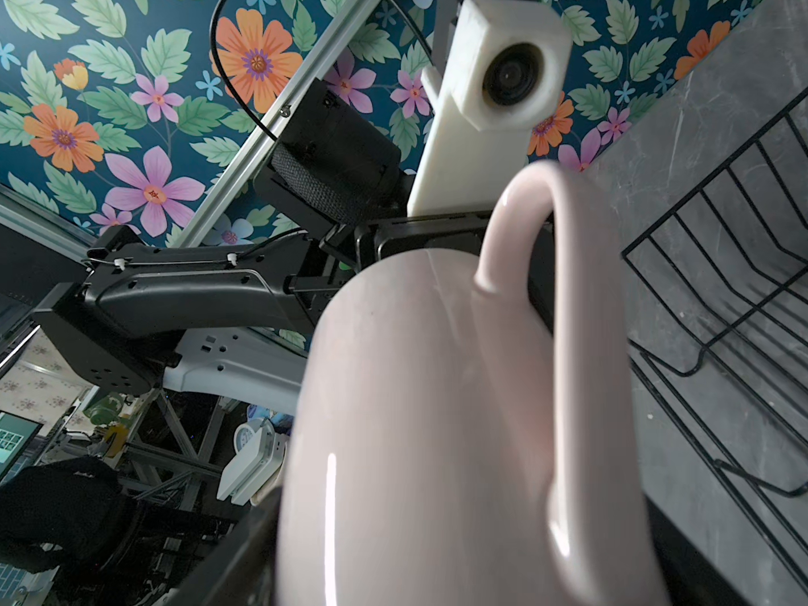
Operator: What is the Euclidean distance from the gripper fingertips to the glossy pale pink mug at pixel <466, 506>? In cm, please.
Robot: 3.7 centimeters
